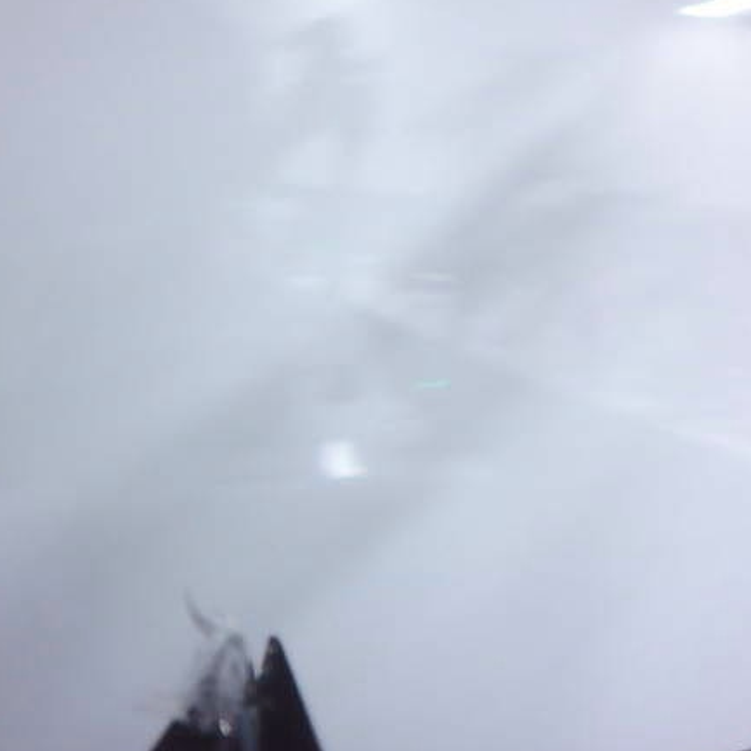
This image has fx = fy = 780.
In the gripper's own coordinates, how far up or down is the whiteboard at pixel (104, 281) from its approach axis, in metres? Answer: down 0.097
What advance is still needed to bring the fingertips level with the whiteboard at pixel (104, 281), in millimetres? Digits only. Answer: 332
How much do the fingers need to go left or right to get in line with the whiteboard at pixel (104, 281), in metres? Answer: left 0.116
